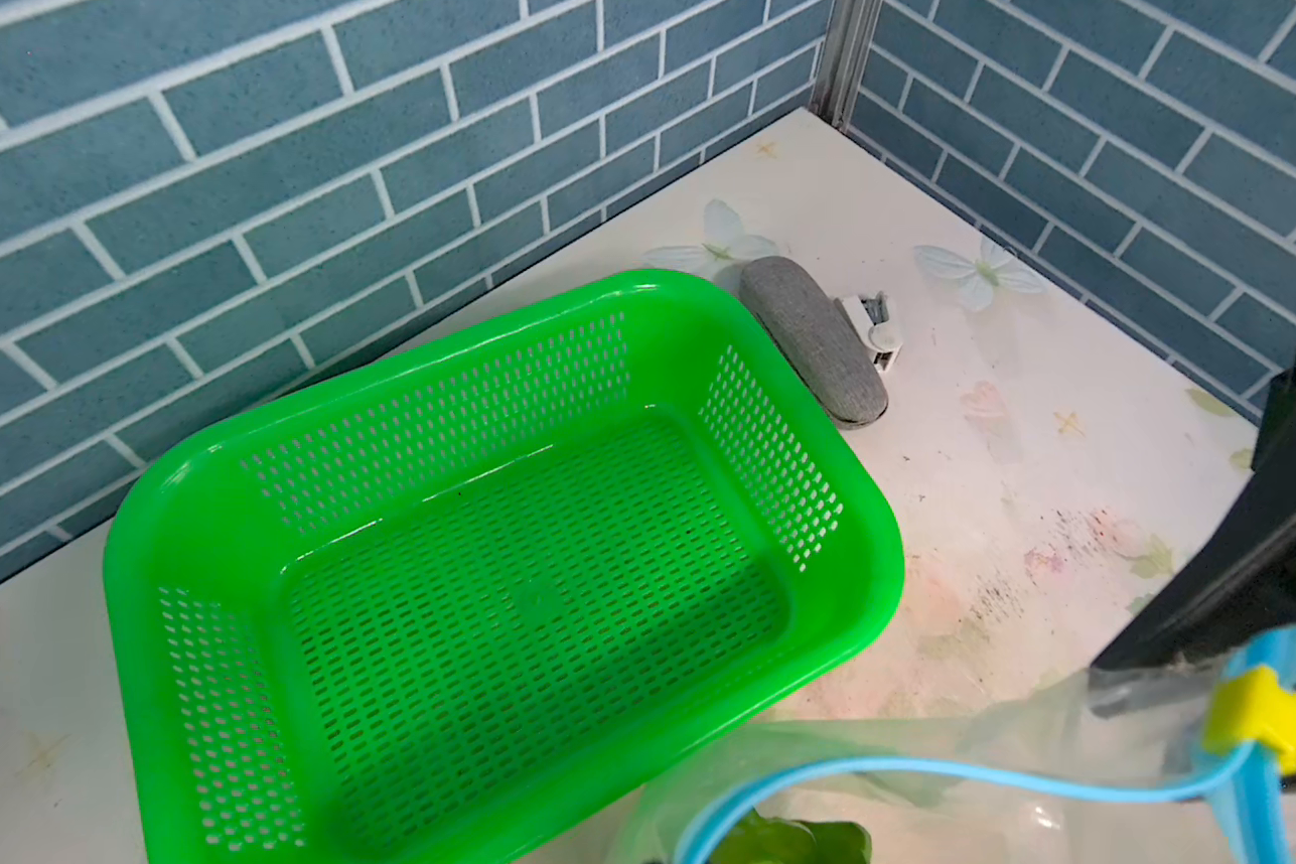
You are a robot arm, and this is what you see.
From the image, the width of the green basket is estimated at 26 centimeters.
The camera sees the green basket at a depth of 44 centimeters.
